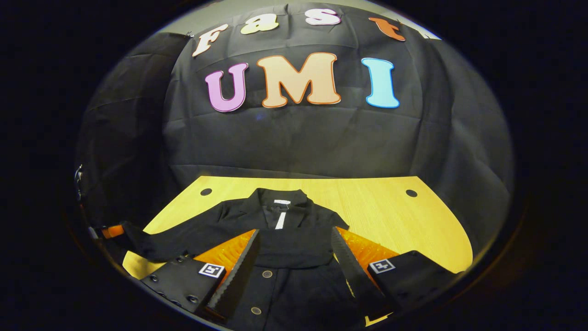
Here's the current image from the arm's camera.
**Question:** When you look at this picture and think about how far things are from the camera, which would you say is nearer, the yellow table located at <395, 216> or the outstretched sleeve located at <183, 239>?
**Answer:** The outstretched sleeve

**Question:** how far between the yellow table located at <395, 216> and the black buttoned jacket located at <294, 285>
Use millimetres.
**Answer:** 368 mm

**Question:** Which sits in front relative to the camera, the black buttoned jacket located at <294, 285> or the spot at <409, 150>?
**Answer:** The black buttoned jacket located at <294, 285>

**Question:** The spot at <260, 82> — depth in millimetres?
**Answer:** 569 mm

**Question:** How far is the spot at <409, 150> from the outstretched sleeve located at <183, 239> in millimetres?
**Answer:** 973 mm

**Question:** Which one is more in the foreground, the spot at <284, 216> or the spot at <241, 97>?
**Answer:** The spot at <284, 216>

**Question:** Need depth of the spot at <376, 127> from the camera. Use millimetres.
**Answer:** 566 mm

